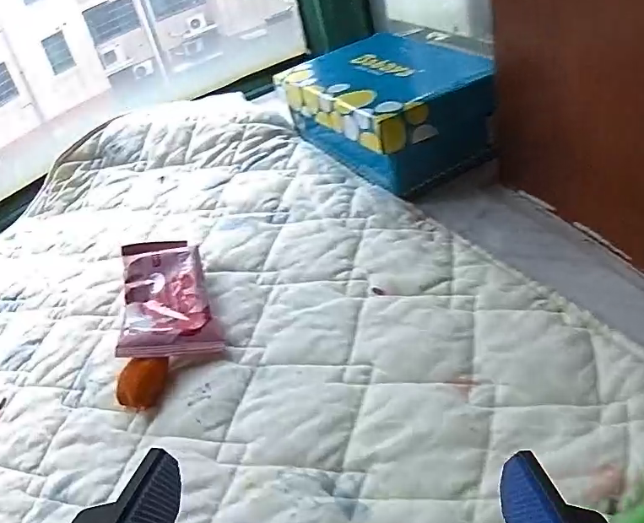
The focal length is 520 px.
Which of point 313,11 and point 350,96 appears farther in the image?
point 313,11

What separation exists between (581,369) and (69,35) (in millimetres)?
730

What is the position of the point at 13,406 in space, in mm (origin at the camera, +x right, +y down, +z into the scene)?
(-263, 114, 372)

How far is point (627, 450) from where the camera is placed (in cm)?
22.9

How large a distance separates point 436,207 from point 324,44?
462 millimetres

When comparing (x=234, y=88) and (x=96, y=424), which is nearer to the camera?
(x=96, y=424)

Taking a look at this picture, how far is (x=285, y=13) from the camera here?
0.77 metres

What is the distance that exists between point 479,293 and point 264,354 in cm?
15.3

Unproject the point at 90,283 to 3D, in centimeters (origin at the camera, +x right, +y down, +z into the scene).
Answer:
(-22.6, 1.6, 47.4)

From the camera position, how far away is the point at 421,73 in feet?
1.52

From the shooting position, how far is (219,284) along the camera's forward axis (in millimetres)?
420

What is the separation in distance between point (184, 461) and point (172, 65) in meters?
0.62

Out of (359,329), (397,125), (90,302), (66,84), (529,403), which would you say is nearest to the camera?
(529,403)

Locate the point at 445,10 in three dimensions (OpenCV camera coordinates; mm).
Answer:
(227, -484, 892)

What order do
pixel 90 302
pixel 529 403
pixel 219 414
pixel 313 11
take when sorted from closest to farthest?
pixel 529 403, pixel 219 414, pixel 90 302, pixel 313 11

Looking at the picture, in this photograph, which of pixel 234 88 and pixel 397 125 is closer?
pixel 397 125

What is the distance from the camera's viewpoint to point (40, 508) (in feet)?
0.95

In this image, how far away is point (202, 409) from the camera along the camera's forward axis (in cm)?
32.6

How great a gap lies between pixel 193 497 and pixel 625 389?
26.2cm

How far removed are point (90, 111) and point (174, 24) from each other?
17.7 cm

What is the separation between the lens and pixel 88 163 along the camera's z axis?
0.65 m

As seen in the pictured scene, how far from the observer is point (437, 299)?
0.35 m

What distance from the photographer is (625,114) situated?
28.2cm
